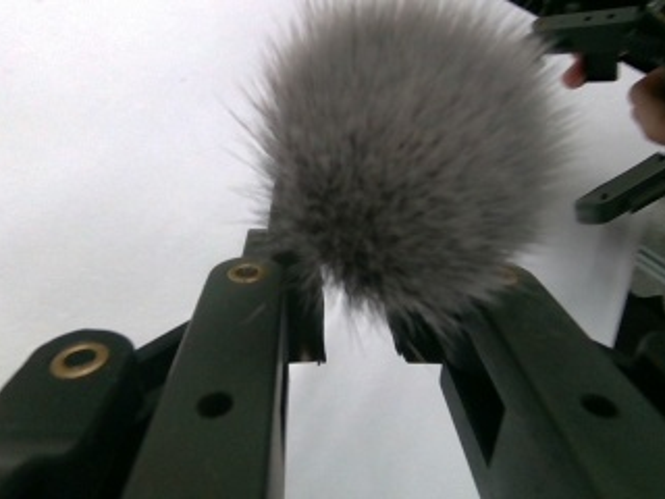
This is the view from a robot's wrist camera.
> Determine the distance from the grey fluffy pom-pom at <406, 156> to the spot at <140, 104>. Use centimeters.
roughly 25.3 centimeters
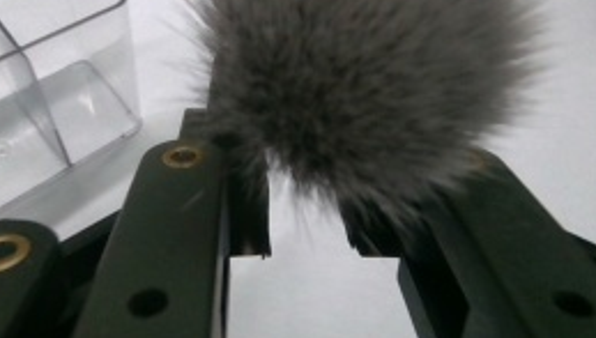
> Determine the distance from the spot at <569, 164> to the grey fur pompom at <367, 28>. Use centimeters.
roughly 25.6 centimeters
